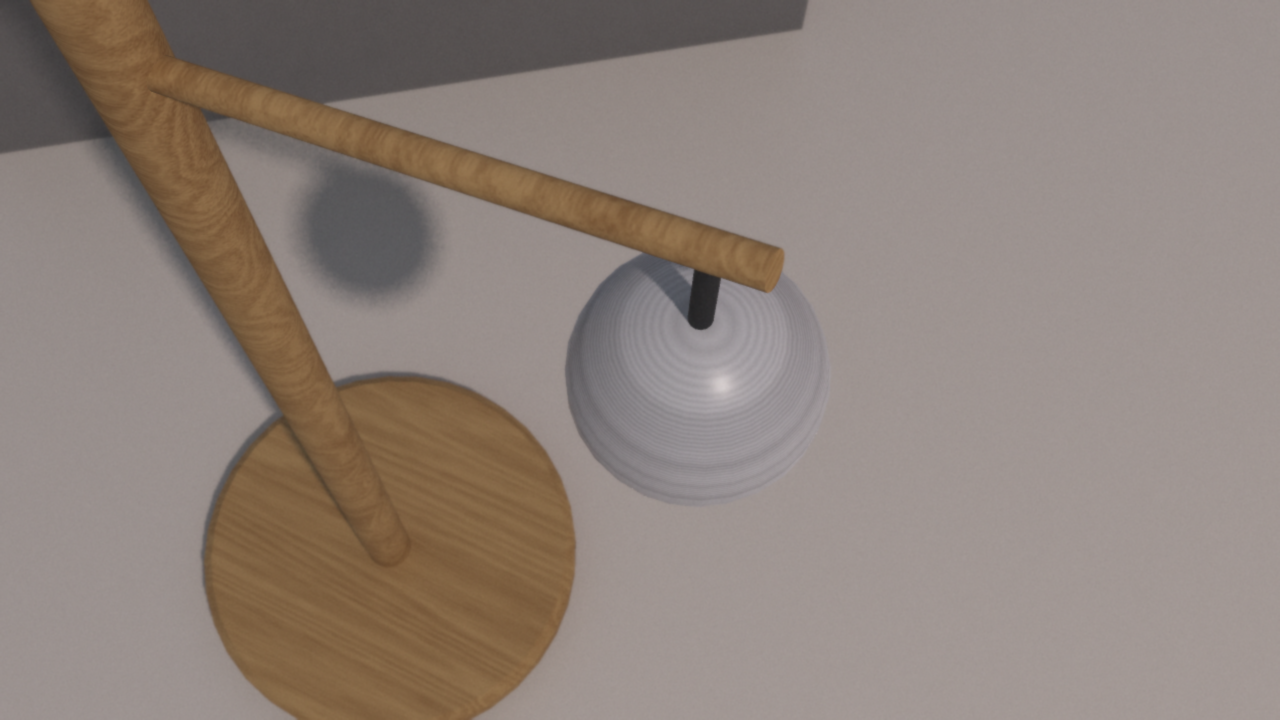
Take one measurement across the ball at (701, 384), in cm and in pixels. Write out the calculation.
Physical span ≈ 3.6 cm
Opposite edges: (565, 366), (826, 402)
Span in the image = √((826 − 565)² + (402 − 366)²) = 263 px
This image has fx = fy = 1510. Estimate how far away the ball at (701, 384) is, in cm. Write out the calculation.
Depth = focal length × physical span ÷ span in the image = 1510 × 3.6 ÷ 263 = 20.7 cm
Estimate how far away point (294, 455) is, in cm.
48.1
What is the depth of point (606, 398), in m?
0.20
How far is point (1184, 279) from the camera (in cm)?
52.5
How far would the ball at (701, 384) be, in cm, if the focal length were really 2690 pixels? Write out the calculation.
Depth = focal length × physical span ÷ span in the image = 2690 × 3.6 ÷ 263 = 36.8 cm
